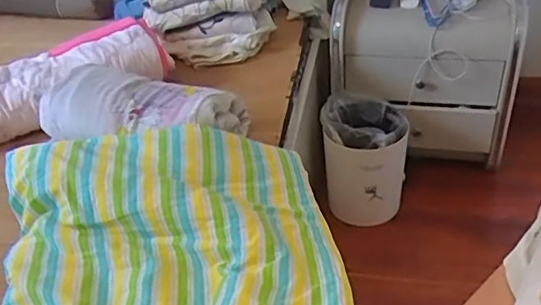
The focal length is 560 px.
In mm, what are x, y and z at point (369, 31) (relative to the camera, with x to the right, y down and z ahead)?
(261, -318, 1492)

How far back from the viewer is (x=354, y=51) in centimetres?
149.5

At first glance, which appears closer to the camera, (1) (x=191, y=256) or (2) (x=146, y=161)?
(1) (x=191, y=256)

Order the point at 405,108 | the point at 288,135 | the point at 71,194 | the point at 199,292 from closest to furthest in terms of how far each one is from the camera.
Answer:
the point at 199,292 < the point at 71,194 < the point at 288,135 < the point at 405,108

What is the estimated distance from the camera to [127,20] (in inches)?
54.00

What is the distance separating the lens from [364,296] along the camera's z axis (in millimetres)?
1253

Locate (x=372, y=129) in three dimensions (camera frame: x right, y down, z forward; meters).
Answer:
(0.244, -0.055, 1.340)

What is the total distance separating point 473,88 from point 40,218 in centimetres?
110.2

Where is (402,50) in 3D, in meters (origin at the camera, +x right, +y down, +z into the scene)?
(0.347, -0.266, 1.471)

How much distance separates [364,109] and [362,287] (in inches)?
18.25

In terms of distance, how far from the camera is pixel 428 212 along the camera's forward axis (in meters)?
1.503

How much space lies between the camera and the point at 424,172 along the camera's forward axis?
5.187 ft

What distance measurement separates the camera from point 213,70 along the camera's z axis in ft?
4.699

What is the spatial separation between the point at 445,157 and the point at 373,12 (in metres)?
0.460

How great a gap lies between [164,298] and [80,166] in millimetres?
269

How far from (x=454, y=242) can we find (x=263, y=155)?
0.668 m

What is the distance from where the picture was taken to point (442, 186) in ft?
5.103

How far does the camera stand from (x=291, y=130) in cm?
119.9

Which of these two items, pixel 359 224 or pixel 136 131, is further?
pixel 359 224

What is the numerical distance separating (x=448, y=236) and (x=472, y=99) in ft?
1.215

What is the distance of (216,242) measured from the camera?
80.1cm

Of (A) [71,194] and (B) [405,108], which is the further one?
(B) [405,108]

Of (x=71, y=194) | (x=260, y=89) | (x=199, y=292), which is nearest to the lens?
(x=199, y=292)
